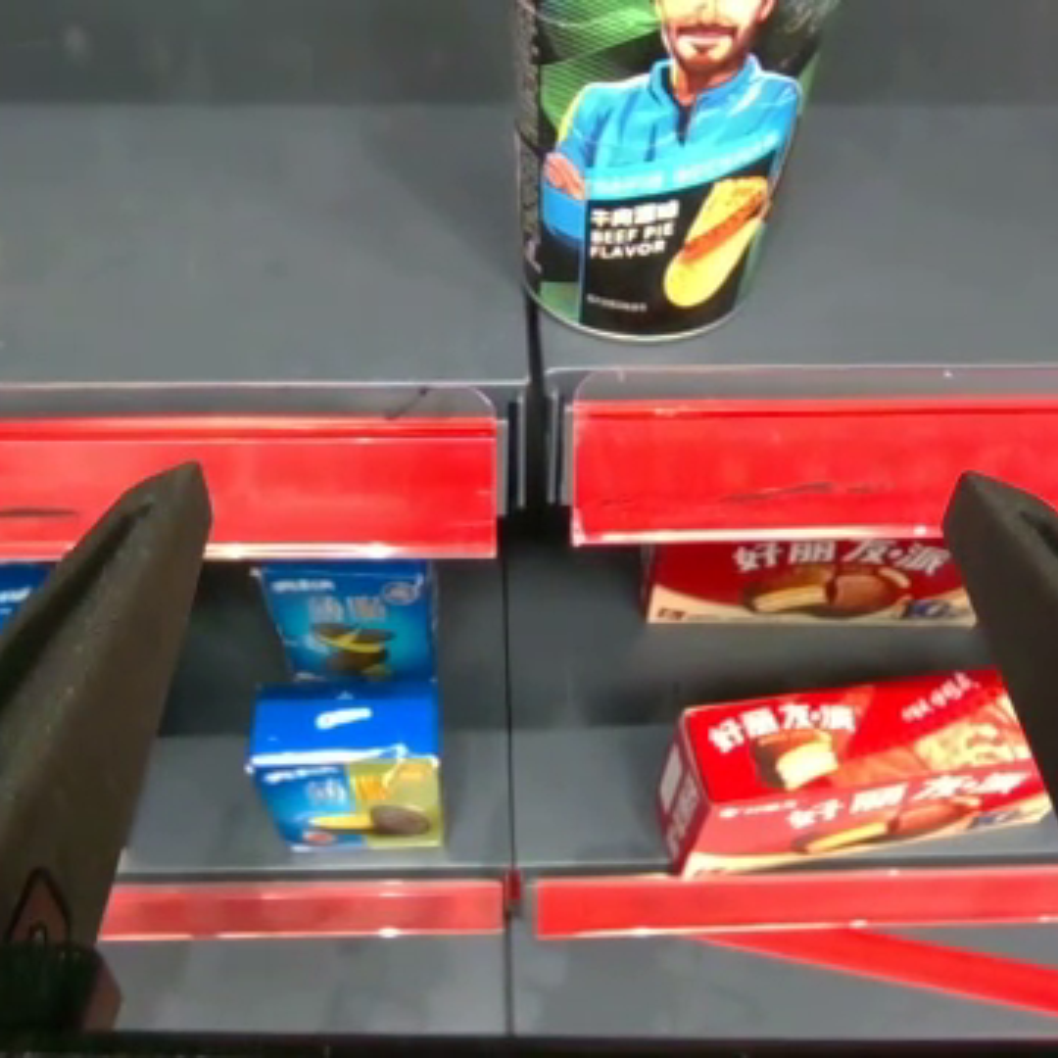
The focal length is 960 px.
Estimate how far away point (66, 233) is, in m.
0.288
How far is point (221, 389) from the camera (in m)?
0.249
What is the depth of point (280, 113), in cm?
32.7
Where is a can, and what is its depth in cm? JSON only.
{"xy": [659, 77], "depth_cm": 19.9}
